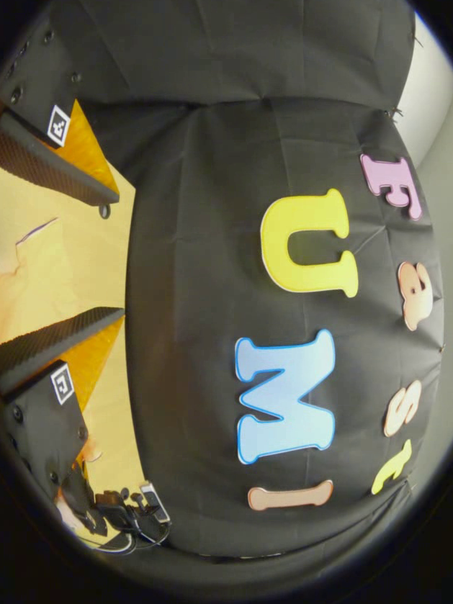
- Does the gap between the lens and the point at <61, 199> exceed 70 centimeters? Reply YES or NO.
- NO
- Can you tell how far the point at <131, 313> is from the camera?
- 66.6 centimeters
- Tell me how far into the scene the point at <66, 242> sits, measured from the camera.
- 39.6 centimeters
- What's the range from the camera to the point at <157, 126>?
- 69.8 centimeters
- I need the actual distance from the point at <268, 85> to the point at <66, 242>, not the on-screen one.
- 102.1 centimeters
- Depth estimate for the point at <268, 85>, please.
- 62.2 centimeters
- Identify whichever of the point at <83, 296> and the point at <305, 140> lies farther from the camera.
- the point at <305, 140>
